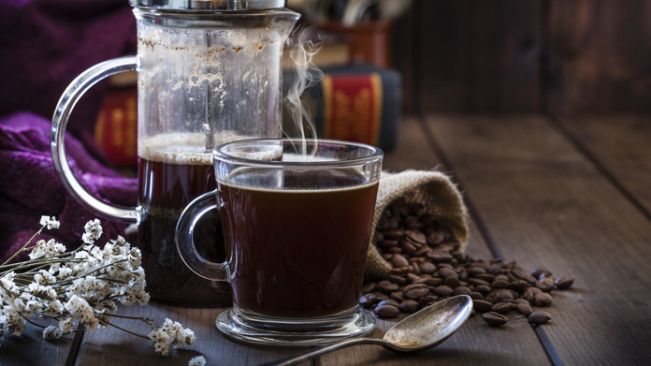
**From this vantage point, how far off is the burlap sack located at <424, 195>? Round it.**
approximately 34 inches

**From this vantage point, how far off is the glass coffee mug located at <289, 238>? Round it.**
approximately 28 inches

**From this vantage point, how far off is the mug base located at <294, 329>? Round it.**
approximately 28 inches

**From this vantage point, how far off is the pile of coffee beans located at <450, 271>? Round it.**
approximately 31 inches

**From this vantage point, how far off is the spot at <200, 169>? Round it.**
approximately 30 inches

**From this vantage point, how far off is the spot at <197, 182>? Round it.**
approximately 30 inches

